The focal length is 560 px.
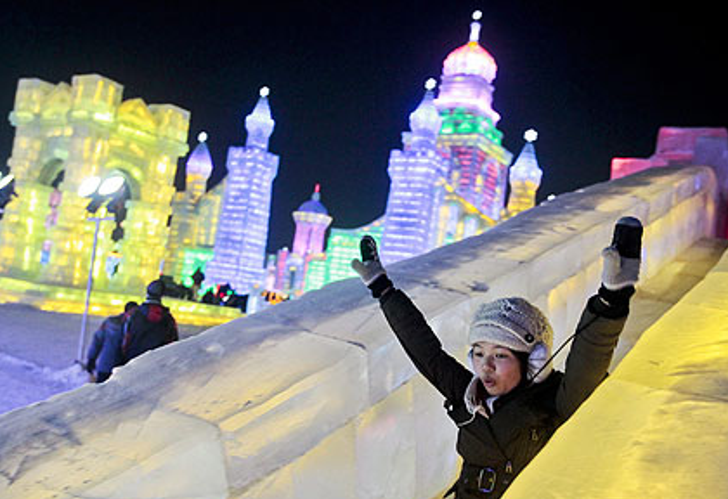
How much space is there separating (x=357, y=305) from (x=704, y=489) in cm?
165

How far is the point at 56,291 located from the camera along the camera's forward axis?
17.8 metres

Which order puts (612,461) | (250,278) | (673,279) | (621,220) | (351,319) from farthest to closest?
(250,278) > (673,279) > (351,319) > (621,220) > (612,461)

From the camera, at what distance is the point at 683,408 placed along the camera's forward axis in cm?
153

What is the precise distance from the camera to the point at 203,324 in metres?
16.6

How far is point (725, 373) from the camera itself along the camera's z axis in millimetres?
1717

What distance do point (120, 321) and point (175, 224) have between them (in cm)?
4073

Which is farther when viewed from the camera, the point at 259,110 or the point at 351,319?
the point at 259,110

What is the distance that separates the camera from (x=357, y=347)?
218 cm

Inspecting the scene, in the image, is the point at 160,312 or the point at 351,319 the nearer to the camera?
the point at 351,319

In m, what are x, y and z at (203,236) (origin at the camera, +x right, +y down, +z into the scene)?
(-12.32, -0.90, 43.12)

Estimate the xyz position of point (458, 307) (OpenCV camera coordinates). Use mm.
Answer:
(448, 280, 2631)

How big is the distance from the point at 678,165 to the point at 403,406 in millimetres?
5946

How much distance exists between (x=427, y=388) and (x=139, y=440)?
50.5 inches

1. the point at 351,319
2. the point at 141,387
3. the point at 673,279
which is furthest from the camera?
the point at 673,279

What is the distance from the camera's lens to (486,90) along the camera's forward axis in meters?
54.8

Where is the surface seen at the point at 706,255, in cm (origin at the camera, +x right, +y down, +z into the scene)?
(333, 7, 543)

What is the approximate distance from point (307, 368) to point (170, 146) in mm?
21556

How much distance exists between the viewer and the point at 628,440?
1.41 meters

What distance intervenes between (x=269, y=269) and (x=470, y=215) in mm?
20215

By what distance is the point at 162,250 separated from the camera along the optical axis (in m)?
21.8

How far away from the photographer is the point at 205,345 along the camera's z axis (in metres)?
2.23
